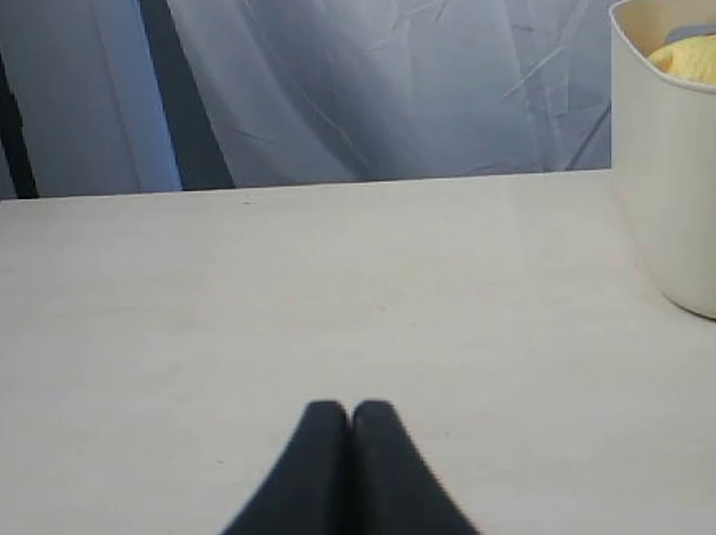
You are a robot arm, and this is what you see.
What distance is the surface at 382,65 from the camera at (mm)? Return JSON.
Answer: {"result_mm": 835}
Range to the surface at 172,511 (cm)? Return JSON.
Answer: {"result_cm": 37.8}
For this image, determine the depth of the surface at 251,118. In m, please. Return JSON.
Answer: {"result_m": 0.931}
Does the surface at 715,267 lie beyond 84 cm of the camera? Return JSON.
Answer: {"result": false}
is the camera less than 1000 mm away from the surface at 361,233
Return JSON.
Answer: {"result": true}
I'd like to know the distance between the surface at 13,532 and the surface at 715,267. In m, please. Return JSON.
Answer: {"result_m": 0.391}
